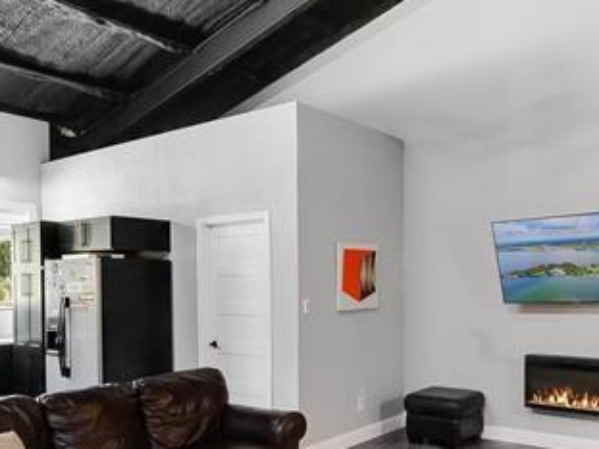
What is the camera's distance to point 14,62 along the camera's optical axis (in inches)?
246

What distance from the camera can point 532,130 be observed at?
207 inches

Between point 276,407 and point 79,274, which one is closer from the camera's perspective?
point 276,407

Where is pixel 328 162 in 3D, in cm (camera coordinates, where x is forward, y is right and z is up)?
(534, 29, 54)

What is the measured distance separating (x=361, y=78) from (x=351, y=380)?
2.73 meters

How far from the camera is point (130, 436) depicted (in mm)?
3488

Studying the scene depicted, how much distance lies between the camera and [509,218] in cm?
539

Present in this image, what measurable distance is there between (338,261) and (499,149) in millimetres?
1908

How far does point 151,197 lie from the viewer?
20.9 feet

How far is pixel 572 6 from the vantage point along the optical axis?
3996mm

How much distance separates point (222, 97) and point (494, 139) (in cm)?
286

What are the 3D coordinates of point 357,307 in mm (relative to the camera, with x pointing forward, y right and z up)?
(5458, 568, -803)

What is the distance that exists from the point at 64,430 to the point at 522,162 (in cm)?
435

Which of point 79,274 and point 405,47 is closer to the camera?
point 405,47

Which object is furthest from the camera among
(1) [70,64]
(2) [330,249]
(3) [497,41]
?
(1) [70,64]

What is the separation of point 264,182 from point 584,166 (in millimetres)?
2836

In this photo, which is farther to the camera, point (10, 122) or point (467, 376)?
point (10, 122)

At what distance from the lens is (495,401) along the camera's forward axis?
5304 millimetres

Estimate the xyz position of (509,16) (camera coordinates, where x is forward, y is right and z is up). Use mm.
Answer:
(4235, 1533, 1487)

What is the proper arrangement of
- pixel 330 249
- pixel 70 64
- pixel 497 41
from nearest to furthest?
pixel 497 41 → pixel 330 249 → pixel 70 64

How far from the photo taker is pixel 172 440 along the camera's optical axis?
3.63 m

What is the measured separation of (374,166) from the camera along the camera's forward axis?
19.2ft

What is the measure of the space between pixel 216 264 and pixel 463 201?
253 centimetres
